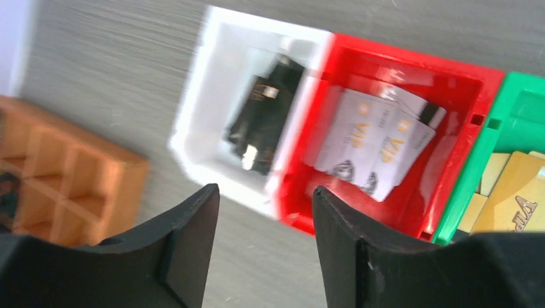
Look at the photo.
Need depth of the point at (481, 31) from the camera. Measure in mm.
Roughly 253 mm

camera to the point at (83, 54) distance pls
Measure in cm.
Roughly 44.2 cm

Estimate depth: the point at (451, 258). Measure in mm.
Roughly 42 mm

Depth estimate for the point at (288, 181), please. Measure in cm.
Roughly 24.3 cm

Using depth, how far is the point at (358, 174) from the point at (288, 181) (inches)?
Roughly 3.3 in

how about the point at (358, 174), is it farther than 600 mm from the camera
No

